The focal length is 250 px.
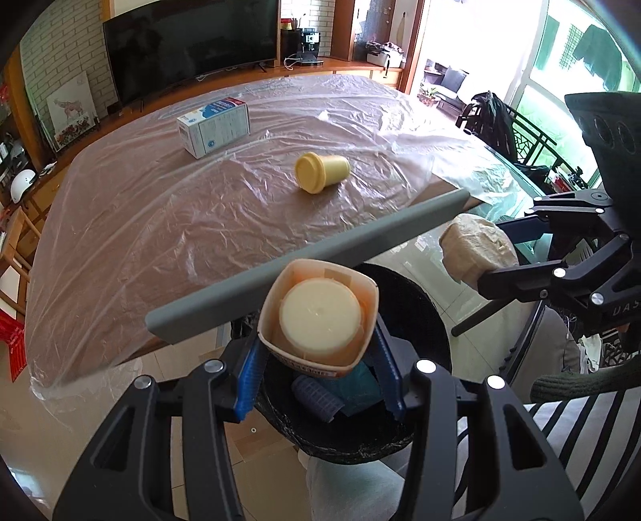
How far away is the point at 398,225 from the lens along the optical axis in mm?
178

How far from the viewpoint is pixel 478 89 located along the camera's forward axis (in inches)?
71.79

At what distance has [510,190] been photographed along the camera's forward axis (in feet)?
0.874

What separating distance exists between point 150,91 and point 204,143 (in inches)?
66.19

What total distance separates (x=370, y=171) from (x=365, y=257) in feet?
0.335

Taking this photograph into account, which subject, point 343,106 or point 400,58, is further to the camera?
point 400,58

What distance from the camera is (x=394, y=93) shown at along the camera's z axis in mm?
416

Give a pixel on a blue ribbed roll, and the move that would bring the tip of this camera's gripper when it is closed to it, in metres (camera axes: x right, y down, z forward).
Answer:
(317, 397), offset (-0.002, 0.167, 0.199)

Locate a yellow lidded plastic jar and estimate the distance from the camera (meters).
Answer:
[321,172], 0.191 meters

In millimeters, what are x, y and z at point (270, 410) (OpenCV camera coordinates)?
(-48, 147, 210)

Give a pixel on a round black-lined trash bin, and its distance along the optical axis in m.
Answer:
(417, 305), 0.300 m

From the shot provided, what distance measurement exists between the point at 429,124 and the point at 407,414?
16.56 inches

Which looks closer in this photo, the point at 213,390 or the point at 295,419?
the point at 213,390

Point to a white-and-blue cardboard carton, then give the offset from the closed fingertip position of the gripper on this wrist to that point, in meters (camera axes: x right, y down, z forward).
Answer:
[214,126], offset (-0.114, -0.184, 0.095)

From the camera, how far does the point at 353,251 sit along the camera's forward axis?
0.171m

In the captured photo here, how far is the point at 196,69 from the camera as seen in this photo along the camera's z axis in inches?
46.14

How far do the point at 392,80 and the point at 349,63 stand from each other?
1.814 ft

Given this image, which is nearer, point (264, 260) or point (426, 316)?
point (264, 260)

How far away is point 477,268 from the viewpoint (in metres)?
0.111

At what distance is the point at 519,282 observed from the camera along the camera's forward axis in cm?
9.6

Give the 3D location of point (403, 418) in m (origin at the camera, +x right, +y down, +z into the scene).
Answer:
(0.026, 0.048, 0.061)

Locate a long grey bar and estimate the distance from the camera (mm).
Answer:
(320, 248), 156 mm
